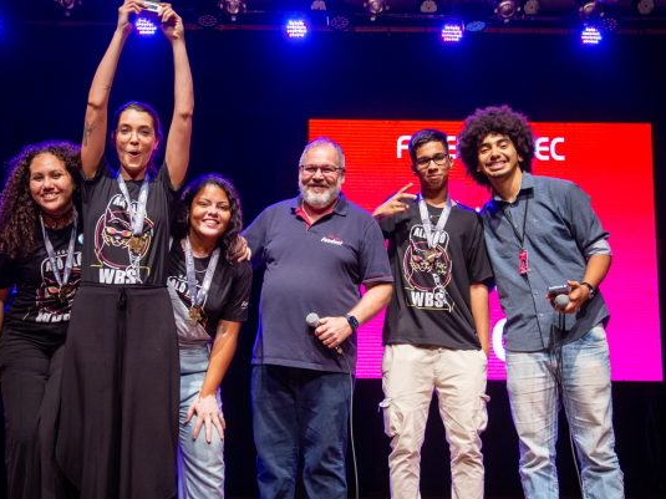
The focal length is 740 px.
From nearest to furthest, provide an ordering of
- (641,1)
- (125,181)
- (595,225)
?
(125,181)
(595,225)
(641,1)

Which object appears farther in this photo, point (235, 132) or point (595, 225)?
point (235, 132)

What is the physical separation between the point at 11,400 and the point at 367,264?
4.93 ft

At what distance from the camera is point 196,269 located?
9.54 feet

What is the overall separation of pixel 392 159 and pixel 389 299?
270 centimetres

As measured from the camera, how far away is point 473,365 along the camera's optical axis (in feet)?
10.7

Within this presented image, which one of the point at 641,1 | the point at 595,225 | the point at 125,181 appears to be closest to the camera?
the point at 125,181

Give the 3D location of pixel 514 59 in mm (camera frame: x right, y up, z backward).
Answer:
(1486, 1561, -6174)

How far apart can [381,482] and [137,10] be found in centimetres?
421

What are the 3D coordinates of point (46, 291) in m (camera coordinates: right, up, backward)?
(-1.06, -0.16, -2.70)

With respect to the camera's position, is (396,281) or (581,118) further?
(581,118)

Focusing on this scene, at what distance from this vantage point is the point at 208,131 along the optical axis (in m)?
5.87

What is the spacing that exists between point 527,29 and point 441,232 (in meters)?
3.15

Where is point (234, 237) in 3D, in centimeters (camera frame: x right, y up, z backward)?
(-39, 5, -295)

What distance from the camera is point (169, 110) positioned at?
19.2 feet

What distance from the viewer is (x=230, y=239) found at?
2.95 meters

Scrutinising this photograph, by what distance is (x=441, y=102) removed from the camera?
6070 mm

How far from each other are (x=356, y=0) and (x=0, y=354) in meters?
3.97

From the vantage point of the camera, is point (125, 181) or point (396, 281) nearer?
point (125, 181)

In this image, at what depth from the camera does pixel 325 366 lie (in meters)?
3.02

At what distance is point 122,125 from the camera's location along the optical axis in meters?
2.71

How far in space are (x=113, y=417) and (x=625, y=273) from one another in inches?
173

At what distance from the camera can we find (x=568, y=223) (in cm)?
322
